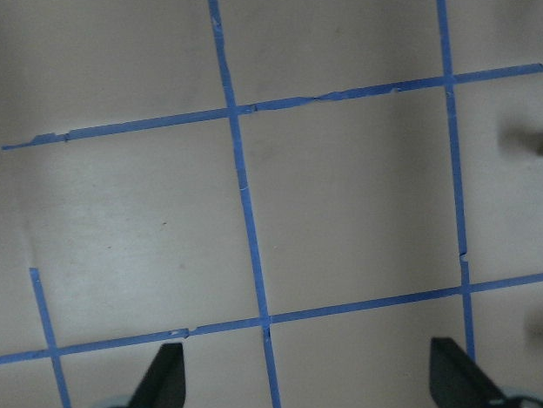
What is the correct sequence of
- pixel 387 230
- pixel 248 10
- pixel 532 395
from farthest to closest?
pixel 532 395
pixel 387 230
pixel 248 10

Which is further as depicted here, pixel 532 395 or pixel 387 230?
pixel 532 395

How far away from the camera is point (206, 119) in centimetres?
43.3

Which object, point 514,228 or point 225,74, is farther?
point 514,228

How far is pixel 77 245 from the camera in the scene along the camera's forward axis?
0.450 meters

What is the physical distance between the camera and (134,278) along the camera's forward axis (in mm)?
457

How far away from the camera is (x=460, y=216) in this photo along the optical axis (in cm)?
45.7

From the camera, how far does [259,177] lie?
0.444m

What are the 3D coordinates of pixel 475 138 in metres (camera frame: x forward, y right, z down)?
(0.444, 0.227, -0.073)

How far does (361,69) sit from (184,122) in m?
0.199

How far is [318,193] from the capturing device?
17.65 inches

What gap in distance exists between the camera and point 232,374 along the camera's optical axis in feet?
1.569

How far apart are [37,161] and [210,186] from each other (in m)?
0.186

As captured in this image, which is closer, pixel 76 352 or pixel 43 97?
pixel 43 97

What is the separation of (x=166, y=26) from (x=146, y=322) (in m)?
0.325

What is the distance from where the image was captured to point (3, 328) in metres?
0.461

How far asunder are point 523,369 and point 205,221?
42.5cm

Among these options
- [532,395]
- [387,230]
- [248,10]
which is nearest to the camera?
[248,10]

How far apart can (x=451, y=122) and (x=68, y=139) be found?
416 millimetres

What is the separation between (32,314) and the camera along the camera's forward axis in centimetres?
46.0

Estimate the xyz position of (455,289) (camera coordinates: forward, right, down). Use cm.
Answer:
(47.0, 21.6, 10.1)

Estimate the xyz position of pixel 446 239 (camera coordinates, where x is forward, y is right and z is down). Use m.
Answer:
(0.460, 0.202, 0.041)

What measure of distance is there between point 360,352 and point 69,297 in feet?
1.125
